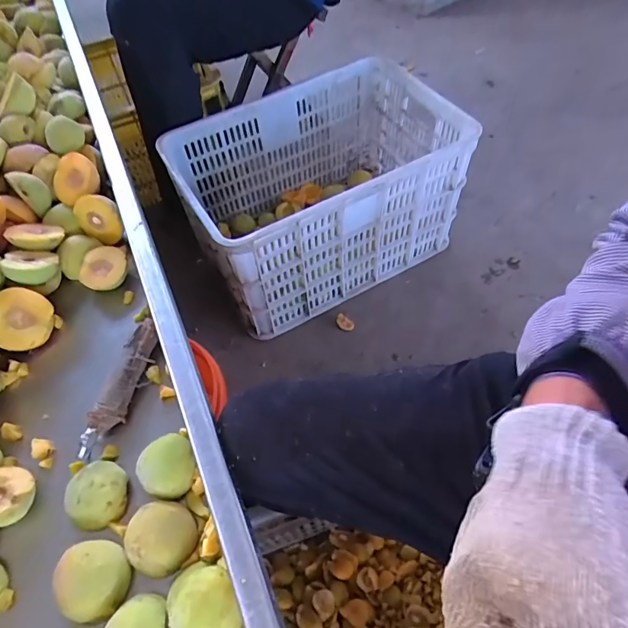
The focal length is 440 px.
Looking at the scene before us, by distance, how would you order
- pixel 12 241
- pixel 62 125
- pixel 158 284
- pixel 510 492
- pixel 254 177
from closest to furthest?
pixel 510 492
pixel 158 284
pixel 12 241
pixel 62 125
pixel 254 177

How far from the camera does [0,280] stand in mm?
460

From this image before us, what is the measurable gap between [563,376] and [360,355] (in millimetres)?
680

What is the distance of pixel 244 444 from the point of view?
1.143 feet

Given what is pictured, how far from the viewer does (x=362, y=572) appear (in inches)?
26.14

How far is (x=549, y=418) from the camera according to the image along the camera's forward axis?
0.196 metres

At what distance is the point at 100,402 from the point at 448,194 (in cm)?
77.6

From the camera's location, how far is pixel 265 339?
0.954 metres

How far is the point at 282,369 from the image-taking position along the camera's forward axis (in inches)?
36.76

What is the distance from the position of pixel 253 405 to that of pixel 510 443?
20.9 centimetres

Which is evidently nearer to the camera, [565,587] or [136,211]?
[565,587]

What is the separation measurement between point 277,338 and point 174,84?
0.557m

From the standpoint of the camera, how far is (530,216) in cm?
114.9

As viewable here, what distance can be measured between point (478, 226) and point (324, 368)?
0.581 metres

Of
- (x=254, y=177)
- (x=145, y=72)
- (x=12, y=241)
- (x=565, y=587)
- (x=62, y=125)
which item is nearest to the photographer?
(x=565, y=587)

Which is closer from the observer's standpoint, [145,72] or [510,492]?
[510,492]

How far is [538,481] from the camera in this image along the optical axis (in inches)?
7.03

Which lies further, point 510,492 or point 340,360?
point 340,360

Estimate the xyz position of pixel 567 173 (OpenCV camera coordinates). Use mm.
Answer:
(680, -377, 1212)

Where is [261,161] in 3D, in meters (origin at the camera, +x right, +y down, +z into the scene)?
(-0.125, -0.364, 1.069)

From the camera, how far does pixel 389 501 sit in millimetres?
349

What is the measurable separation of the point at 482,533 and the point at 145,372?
35.9 centimetres

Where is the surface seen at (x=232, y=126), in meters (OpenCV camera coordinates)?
(-0.174, -0.399, 0.955)
